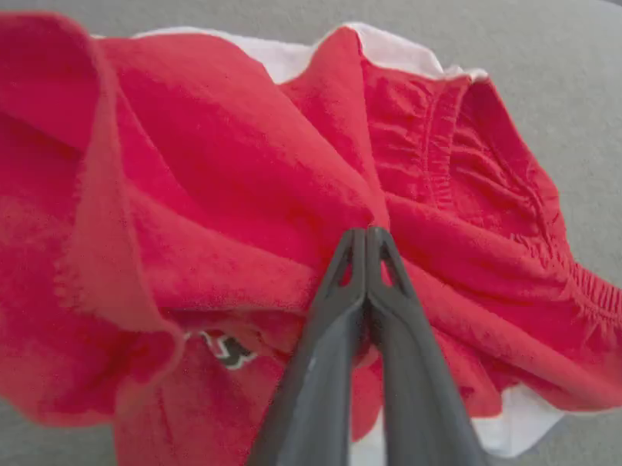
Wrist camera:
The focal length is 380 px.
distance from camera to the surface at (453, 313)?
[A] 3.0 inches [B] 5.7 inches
[B] 5.7 inches
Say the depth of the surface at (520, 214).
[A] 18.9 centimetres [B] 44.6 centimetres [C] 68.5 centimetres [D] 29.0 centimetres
[A] 18.9 centimetres
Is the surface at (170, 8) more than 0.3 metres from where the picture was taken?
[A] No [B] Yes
[A] No
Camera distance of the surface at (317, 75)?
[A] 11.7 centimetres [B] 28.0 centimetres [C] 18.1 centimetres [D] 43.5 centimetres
[C] 18.1 centimetres
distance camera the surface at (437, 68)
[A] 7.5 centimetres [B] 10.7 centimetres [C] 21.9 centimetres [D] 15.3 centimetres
[C] 21.9 centimetres
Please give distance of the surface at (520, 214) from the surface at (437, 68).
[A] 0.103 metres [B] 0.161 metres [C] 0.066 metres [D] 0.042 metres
[A] 0.103 metres
